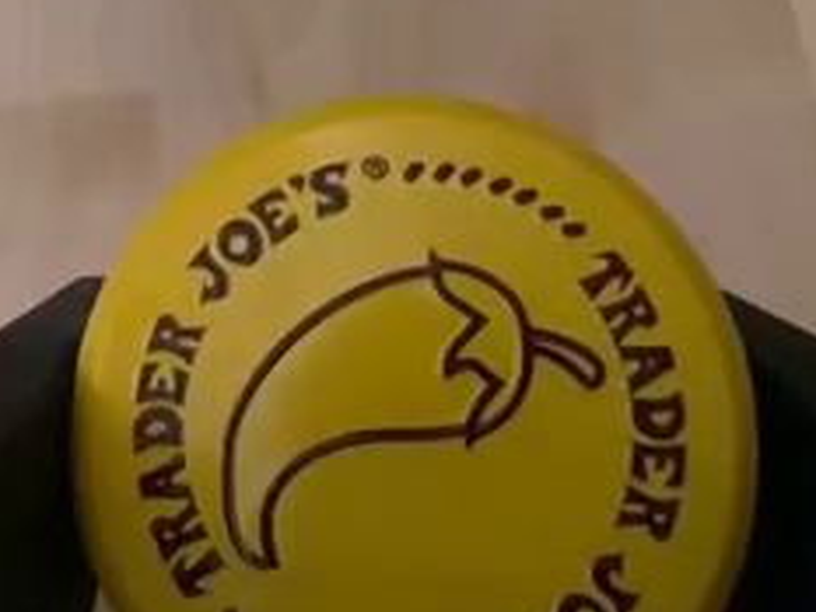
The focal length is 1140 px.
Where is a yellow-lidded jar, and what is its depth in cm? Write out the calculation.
Pixel: (415, 424)
Endpoints: (75, 431), (754, 431)
Span in the image = 754 − 75 = 679 px
True span ≈ 4.5 cm
Distance from the camera = focal length × true span / span in the image = 1140 × 4.5 / 679 = 7.6 cm
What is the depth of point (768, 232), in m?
0.230
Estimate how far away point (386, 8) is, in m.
0.248
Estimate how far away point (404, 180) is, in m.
0.080
